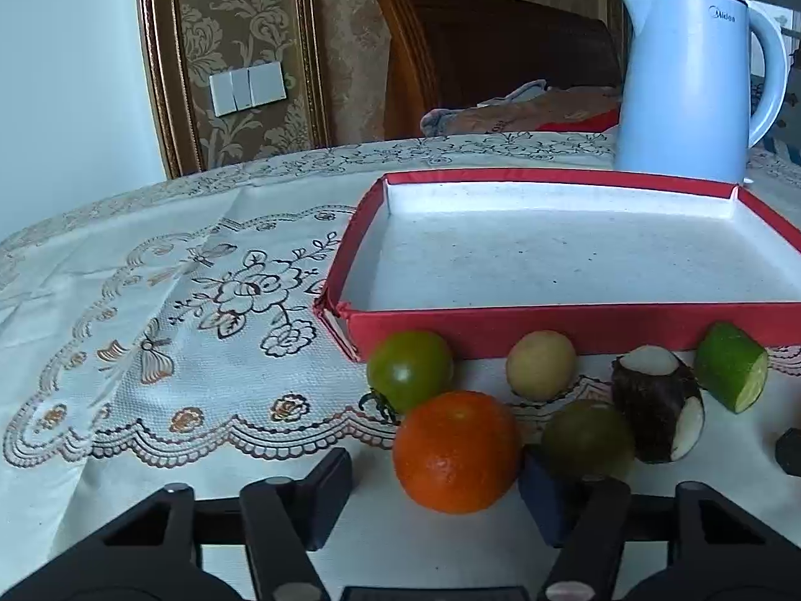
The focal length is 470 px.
What's the actual width across the tan round fruit? Report lengths in cm.
Answer: around 3.0 cm
Distance from the red tray at pixel (595,328) to the patterned cloth at pixel (130,337)? Report lengths in cm.
Answer: around 26.5 cm
How far back from the lens is the red tray? Report lengths in cm.
Answer: around 19.7 cm
For this image, determine the depth of the pale blue kettle. Report lengths in cm.
Answer: around 33.2 cm
